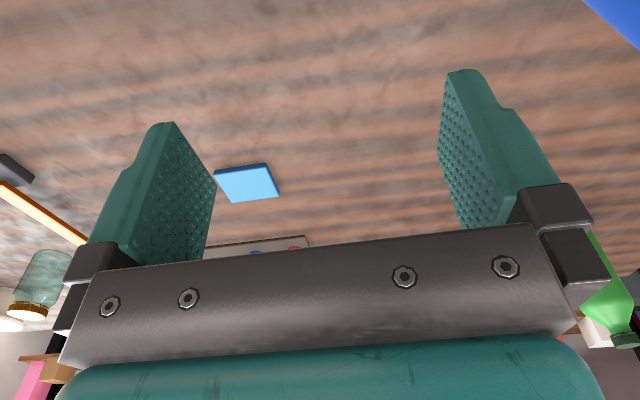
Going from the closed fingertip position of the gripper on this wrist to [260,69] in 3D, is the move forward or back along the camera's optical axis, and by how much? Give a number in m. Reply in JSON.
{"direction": "forward", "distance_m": 0.233}

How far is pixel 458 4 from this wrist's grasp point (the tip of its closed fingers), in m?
0.278

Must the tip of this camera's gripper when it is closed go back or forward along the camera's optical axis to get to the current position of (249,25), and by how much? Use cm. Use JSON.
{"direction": "forward", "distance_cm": 19.6}

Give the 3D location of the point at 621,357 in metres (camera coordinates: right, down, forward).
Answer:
(1.738, 0.908, 1.929)

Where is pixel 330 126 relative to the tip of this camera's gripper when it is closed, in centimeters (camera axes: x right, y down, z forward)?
(1.6, -7.0, 29.9)

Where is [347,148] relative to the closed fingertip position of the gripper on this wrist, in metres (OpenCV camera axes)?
(0.040, -0.047, 0.330)

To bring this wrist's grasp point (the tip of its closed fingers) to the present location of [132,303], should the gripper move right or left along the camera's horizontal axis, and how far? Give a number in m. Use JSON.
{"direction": "left", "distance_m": 0.037}

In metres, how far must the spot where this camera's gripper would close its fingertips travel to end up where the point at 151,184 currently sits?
0.059

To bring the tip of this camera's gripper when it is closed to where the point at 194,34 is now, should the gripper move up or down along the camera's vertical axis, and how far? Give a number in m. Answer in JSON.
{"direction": "up", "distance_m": 0.139}

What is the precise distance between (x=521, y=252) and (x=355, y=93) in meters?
0.355

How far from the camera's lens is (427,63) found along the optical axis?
36.2 centimetres

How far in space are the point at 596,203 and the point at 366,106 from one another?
47.3 centimetres

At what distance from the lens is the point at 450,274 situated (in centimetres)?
6.1

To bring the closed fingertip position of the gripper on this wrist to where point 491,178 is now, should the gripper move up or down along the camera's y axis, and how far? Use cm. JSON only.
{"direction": "down", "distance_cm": 1.9}

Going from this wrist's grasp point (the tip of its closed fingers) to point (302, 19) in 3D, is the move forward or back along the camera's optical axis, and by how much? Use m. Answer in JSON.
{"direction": "forward", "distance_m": 0.192}

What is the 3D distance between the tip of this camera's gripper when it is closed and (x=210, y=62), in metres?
0.280

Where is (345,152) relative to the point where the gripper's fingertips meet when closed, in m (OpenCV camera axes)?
(0.038, -0.042, 0.336)

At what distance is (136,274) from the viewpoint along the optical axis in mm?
74

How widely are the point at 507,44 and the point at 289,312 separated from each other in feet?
1.288

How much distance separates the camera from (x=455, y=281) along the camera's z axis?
6.0 centimetres
